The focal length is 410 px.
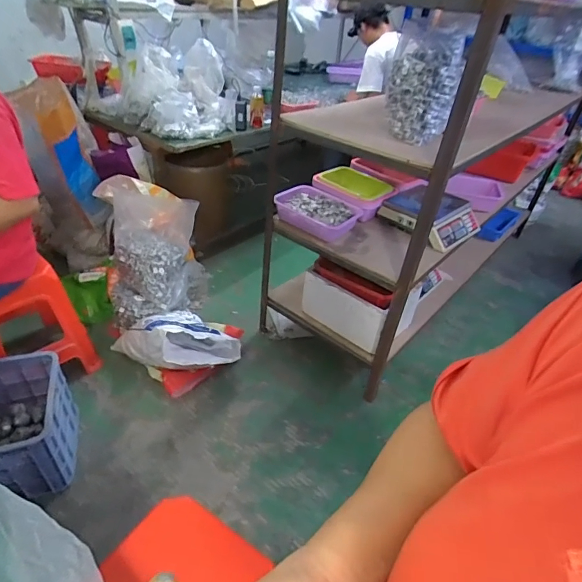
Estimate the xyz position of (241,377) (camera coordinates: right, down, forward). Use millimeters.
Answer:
(-202, 348, 1652)

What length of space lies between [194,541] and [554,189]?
2592mm

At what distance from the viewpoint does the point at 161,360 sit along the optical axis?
4.980 feet

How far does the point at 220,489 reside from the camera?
1304 mm

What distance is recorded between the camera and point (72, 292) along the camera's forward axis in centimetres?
193.4

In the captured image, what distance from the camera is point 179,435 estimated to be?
144.7 centimetres

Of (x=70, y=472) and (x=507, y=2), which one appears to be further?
(x=70, y=472)

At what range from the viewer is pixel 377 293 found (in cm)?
136.2

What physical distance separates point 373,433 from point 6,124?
1.45m

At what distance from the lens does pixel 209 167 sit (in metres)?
2.18

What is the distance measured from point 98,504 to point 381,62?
6.362ft

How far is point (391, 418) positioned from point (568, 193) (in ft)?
6.25

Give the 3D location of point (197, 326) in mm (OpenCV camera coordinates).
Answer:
(-371, 141, 1609)

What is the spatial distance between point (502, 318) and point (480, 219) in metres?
0.62

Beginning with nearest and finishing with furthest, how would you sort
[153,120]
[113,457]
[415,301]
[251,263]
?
1. [113,457]
2. [415,301]
3. [153,120]
4. [251,263]

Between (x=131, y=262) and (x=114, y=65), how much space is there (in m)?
1.31

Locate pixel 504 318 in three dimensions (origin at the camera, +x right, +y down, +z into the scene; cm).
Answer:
(98.3, 12.9, 187.8)

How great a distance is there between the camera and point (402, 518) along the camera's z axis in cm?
30.2

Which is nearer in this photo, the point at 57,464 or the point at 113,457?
the point at 57,464

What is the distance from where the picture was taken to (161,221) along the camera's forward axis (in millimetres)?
1662

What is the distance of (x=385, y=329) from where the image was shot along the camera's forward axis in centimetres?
135.9

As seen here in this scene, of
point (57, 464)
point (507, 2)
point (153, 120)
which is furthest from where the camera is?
point (153, 120)

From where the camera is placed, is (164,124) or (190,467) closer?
(190,467)
